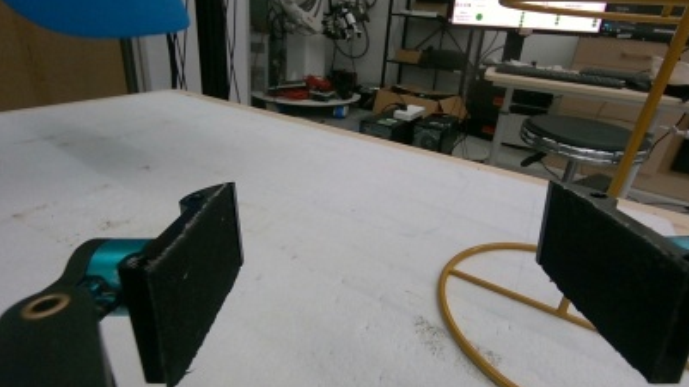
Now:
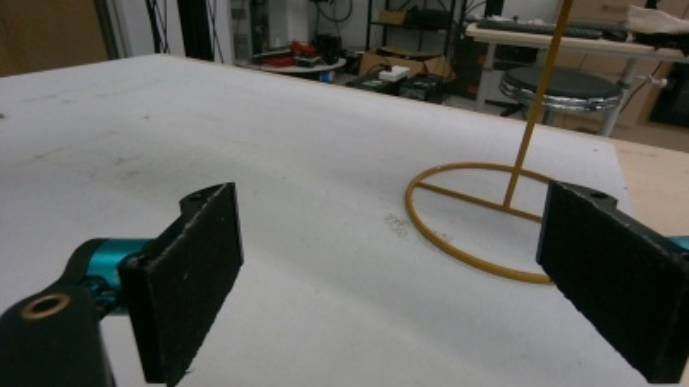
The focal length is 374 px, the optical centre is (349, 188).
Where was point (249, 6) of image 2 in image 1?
[269, 40]
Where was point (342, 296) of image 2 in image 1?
out of view
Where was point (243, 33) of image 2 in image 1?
[260, 66]
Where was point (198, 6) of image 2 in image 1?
[217, 40]
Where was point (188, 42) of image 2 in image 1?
[205, 74]
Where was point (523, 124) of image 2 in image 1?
hidden
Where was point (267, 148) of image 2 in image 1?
[276, 213]
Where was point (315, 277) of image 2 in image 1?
out of view
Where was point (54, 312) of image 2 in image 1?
on the gripper
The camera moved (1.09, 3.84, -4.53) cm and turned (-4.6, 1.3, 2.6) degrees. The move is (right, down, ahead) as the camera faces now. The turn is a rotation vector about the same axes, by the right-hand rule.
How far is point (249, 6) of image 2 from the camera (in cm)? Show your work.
Same point in image 1: (269, 40)
Lens distortion: small
Without the rotation = (269, 40) rotated by (4.6, -1.3, -2.6) degrees = (249, 7)
Shift in y = 7 - 6 = 1 px, too small to triangulate
Depth by eye ~ 302.3 cm
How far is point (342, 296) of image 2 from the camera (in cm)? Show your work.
Same point in image 1: out of view, so can't triangulate
Depth by eye ~ 20.6 cm
